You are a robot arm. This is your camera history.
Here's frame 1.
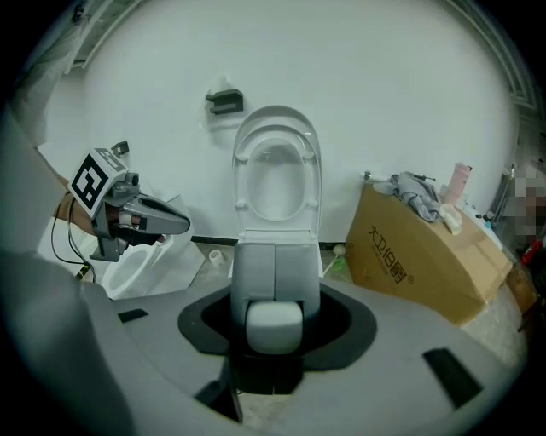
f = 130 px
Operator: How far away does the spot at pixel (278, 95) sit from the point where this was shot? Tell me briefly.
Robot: Close to 51.3 centimeters.
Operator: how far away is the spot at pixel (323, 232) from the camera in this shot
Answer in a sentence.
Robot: It's about 95.7 centimeters away.
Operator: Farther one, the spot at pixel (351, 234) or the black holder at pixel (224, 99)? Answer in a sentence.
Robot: The spot at pixel (351, 234) is the more distant one.
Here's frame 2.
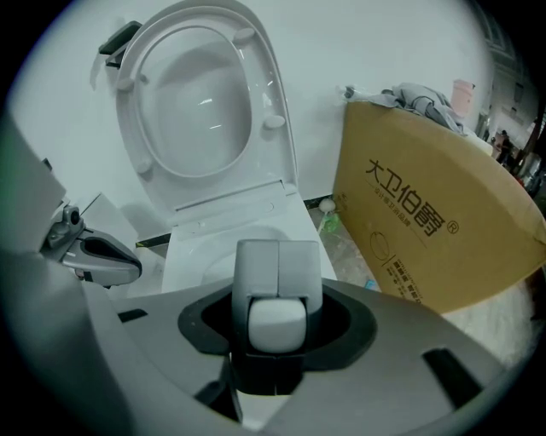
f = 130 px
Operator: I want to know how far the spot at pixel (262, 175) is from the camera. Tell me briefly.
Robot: About 31.0 centimeters from the camera.
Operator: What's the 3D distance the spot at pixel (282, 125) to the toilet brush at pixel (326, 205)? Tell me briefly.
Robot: About 67.8 centimeters.
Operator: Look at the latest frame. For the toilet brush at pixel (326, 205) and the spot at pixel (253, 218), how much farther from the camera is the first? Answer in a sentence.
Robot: My estimate is 51.3 centimeters.
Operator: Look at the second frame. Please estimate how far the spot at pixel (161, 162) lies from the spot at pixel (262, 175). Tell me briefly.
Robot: Approximately 23.4 centimeters.
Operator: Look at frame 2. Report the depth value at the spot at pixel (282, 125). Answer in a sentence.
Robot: The camera is 23.3 centimeters from the spot at pixel (282, 125).
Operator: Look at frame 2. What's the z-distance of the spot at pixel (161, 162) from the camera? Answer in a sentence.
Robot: I'd say 21.1 centimeters.
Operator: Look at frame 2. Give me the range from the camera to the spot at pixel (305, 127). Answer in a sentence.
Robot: The spot at pixel (305, 127) sits about 50.2 centimeters away.
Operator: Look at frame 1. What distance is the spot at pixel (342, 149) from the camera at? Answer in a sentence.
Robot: Its depth is about 62.6 centimeters.
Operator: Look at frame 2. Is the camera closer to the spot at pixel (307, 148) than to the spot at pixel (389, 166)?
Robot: no
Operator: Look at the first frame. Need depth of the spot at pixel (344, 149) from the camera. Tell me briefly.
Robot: Somewhere near 62.4 centimeters.
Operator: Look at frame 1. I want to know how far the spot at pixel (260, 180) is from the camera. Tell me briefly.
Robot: 54.8 centimeters, roughly.
